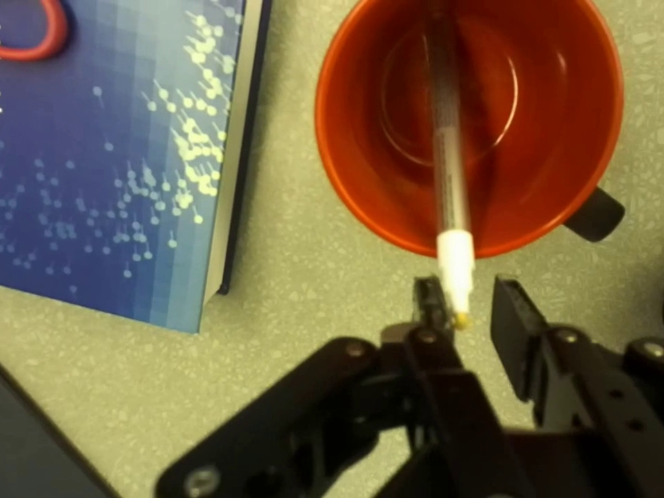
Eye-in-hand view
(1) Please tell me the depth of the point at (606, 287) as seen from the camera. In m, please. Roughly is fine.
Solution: About 0.24 m
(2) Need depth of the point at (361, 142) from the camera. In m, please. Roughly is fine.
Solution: About 0.19 m
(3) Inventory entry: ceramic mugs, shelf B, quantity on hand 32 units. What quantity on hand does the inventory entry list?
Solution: 32 units
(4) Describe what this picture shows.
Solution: A dark gripper is near the tip of a pen leaning in a red-orange mug, with a blue patterned book beside it on a speckled surface.
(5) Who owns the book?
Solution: I can't tell from the photo who owns the book.
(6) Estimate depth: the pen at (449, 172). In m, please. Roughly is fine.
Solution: About 0.17 m
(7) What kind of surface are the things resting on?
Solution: They are on a light, speckled surface that looks like a countertop or tabletop.
